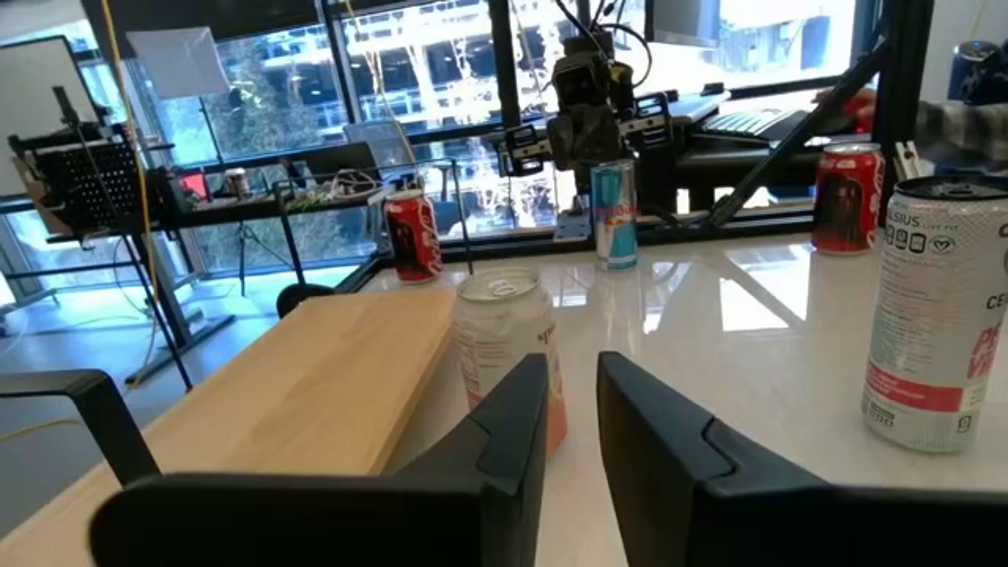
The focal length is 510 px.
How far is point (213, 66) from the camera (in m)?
2.951
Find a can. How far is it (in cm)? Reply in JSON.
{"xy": [942, 277], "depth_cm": 26.2}
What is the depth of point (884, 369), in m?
0.297
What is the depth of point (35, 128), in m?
2.473
